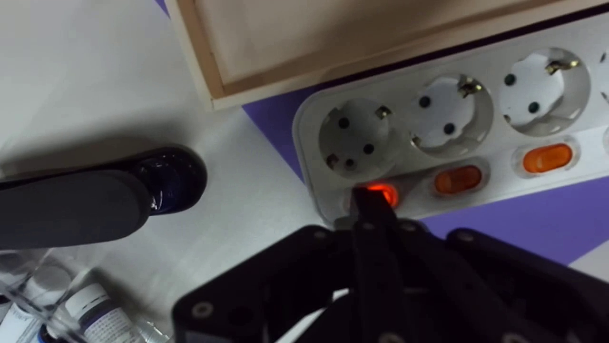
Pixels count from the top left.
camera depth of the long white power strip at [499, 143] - 16.3 centimetres
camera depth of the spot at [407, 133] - 16.2 centimetres
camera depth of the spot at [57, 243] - 16.6 centimetres
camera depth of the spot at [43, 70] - 20.4 centimetres
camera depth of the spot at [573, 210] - 20.8 centimetres
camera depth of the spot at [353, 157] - 18.5 centimetres
